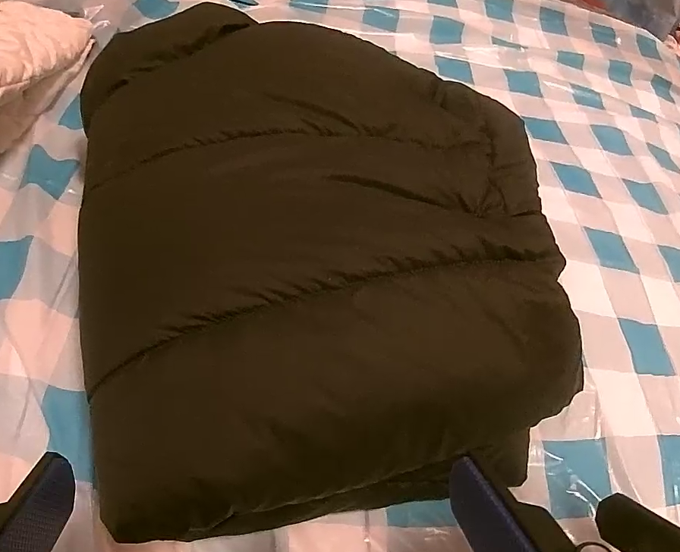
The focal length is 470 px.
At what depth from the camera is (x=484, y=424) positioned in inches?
7.16

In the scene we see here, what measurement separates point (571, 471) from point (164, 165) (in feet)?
1.031

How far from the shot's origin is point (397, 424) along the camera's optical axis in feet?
0.538

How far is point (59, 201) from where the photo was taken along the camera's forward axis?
13.63 inches

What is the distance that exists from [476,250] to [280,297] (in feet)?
0.293

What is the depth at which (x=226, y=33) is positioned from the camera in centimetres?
30.6

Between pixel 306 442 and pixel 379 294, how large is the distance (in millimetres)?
61

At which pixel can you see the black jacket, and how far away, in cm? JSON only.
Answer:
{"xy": [307, 255], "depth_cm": 18.3}

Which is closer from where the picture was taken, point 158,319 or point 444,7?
point 158,319

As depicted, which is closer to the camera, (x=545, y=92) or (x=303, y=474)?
(x=303, y=474)

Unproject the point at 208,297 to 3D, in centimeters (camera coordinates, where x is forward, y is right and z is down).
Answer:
(17.2, -4.9, 0.8)

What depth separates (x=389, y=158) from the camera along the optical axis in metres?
0.238

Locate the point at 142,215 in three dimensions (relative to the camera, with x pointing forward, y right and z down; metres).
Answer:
(0.203, -0.090, -0.030)

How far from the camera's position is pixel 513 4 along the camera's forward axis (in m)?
0.723

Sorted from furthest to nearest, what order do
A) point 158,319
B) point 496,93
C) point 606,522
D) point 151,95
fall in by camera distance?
point 496,93 → point 151,95 → point 158,319 → point 606,522

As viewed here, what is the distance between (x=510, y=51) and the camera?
26.72 inches

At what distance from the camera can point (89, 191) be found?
0.765 ft

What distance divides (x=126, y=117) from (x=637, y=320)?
44.5 cm
